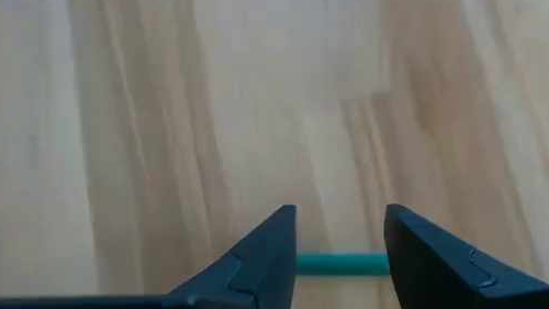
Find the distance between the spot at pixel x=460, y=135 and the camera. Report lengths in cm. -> about 14.6 cm
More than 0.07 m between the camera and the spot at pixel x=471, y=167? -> yes
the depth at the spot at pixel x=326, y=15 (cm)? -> about 16.0 cm
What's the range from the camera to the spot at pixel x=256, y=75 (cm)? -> about 15.9 cm
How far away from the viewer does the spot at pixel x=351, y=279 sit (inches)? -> about 5.6 in
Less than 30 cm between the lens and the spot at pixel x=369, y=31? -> yes
